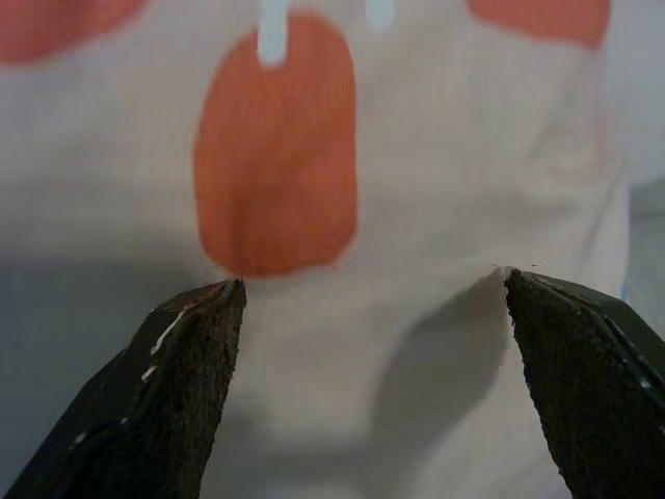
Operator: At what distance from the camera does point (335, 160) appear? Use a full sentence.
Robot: The distance from the camera to point (335, 160) is 9.8 cm.
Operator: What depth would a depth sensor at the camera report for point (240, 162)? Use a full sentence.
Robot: Looking through the camera, point (240, 162) is about 9.4 cm away.
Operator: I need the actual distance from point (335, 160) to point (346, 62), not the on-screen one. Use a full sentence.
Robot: The real-world distance between point (335, 160) and point (346, 62) is approximately 2.2 cm.
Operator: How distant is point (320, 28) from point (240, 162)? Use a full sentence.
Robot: The straight-line distance between point (240, 162) and point (320, 28) is 3.5 cm.
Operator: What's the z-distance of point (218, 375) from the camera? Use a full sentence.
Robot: The picture puts point (218, 375) at a depth of 9.0 cm.
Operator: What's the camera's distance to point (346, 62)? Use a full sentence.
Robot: Point (346, 62) has a depth from the camera of 9.5 cm.
